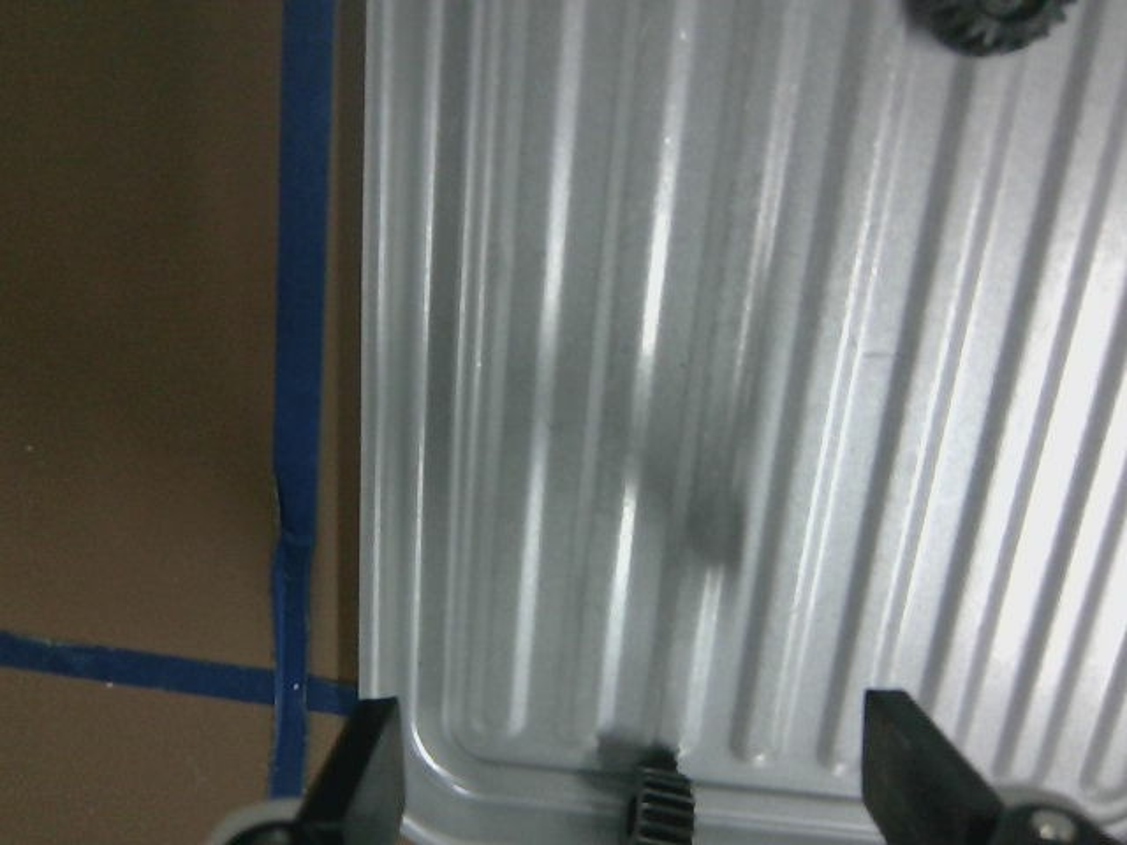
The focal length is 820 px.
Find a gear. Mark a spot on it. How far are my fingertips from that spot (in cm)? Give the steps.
Where the fingertips would meet: at (627, 717), depth: about 16.0 cm
Gear: at (662, 810), depth: about 19.0 cm
Forward = object depth - fingertip depth = 19.0 - 16.0 = 3.0 cm
Right of the fingertips: about 1.1 cm
Down from the fingertips: about 3.3 cm
Total distance = sqrt(forward^2 + right^2 + down^2) = sqrt(3.0^2 + 1.1^2 + 3.3^2) = 4.6 cm
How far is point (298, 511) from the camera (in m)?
0.18
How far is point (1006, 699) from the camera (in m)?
0.19
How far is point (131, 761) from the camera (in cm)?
20.7
